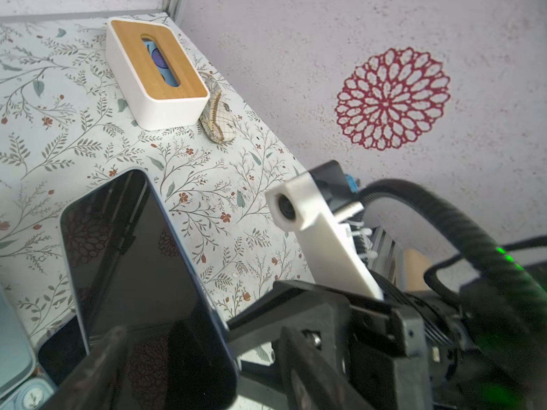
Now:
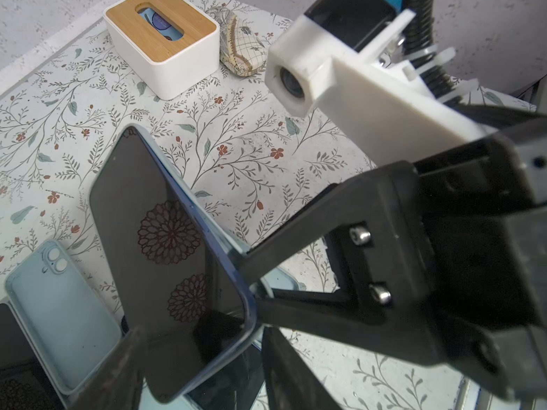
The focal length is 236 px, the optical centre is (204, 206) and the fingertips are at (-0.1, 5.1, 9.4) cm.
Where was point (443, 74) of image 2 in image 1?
[363, 241]
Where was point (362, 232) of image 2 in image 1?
[316, 337]
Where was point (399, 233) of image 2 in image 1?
[336, 346]
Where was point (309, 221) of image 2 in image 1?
[286, 319]
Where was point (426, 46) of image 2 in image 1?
[358, 221]
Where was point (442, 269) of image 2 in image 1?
[353, 374]
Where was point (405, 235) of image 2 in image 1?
[339, 348]
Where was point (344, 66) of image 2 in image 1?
[324, 219]
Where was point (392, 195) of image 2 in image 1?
[337, 319]
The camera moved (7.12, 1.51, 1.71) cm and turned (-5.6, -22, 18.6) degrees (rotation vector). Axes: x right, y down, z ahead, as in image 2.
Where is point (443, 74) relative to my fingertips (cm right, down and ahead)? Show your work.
In image 1: (363, 241)
Lens distortion: small
Without the rotation = (363, 241) rotated by (5.6, 22, -18.6) degrees = (553, 132)
Shift in x = 553 - 443 = 110 px
Pixels from centre = 553 - 204 = 349 px
Depth = (focal length * move right - pixels from centre * move ahead) / shift = (236 * 7.12 - 349 * 1.71) / 110 = (1680.32 - 596.79) / 110 = 1083.53 / 110 = 9.9 cm
Right of the camera: about 10.1 cm
Down from the camera: about -5.1 cm
From the fingertips = (right, down, depth) - fingertips = (10.1, -5.1, 9.9) - (-0.1, 5.1, 9.4) = (10.2, -10.2, 0.5) cm
If I closed now, would that point be between the fingertips? no
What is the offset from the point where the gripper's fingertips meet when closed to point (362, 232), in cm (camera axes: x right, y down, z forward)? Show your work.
In image 1: (316, 337)
Lens distortion: small
Without the rotation = (316, 337) rotated by (5.6, 22, -18.6) degrees = (499, 278)
Shift in x = 499 - 362 = 137 px
Pixels from centre = 499 - 204 = 295 px
Depth = (focal length * move right - pixels from centre * move ahead) / shift = (236 * 7.12 - 295 * 1.71) / 137 = (1680.32 - 504.45) / 137 = 1175.87 / 137 = 8.6 cm
Right of the camera = (x - centre x) * depth / focal length = (362 - 204) * 8.6 / 236 = 5.8 cm
Down from the camera = (y - centre y) * depth / focal length = (232 - 206) * 8.6 / 236 = 0.9 cm
From the fingertips = (right, down, depth) - fingertips = (5.8, 0.9, 8.6) - (-0.1, 5.1, 9.4) = (5.9, -4.2, -0.8) cm
If I closed now, would that point be between the fingertips? no
